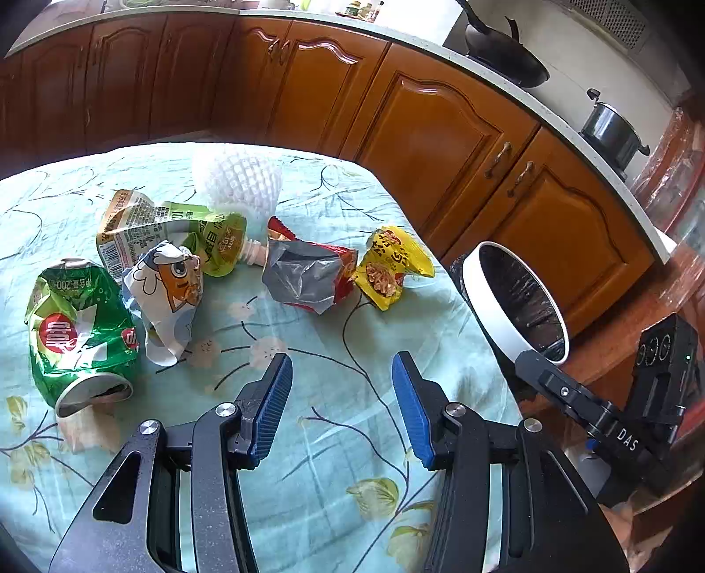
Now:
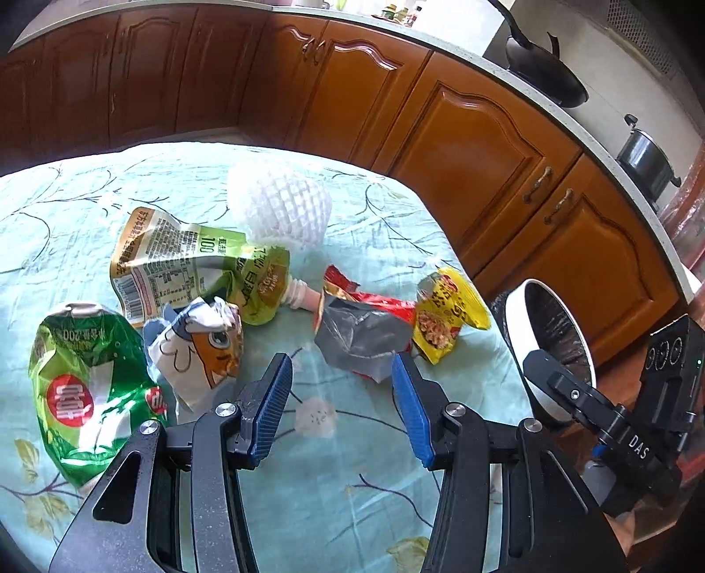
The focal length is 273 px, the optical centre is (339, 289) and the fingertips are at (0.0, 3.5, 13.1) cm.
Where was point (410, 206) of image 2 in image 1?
[363, 183]
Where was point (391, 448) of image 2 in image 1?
[343, 384]
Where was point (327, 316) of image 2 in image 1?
[279, 269]
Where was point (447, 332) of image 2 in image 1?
[393, 280]
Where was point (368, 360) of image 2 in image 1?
[316, 303]
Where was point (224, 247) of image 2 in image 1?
[190, 215]
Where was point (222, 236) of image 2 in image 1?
[189, 210]
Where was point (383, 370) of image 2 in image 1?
[325, 304]
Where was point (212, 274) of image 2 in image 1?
[180, 237]
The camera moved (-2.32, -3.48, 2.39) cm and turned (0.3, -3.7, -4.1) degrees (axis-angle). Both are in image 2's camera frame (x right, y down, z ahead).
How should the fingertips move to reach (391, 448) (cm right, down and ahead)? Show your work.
In image 1: (343, 384)
Lens distortion: too large to triangulate
Depth by eye ≈ 14.5 cm
Right of the camera ≈ 3.2 cm
Down from the camera ≈ 9.8 cm
From the fingertips = (right, down, depth) - fingertips = (3.2, 9.8, 14.5) - (0.0, 3.5, 13.1) = (3.2, 6.3, 1.4) cm
Between the fingers? no
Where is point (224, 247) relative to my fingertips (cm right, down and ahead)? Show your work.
In image 1: (190, 215)
Lens distortion: too large to triangulate
Depth by eye ≈ 15.8 cm
Right of the camera ≈ -7.2 cm
Down from the camera ≈ -2.7 cm
From the fingertips = (right, down, depth) - fingertips = (-7.2, -2.7, 15.8) - (0.0, 3.5, 13.1) = (-7.2, -6.2, 2.7) cm
Between the fingers? no
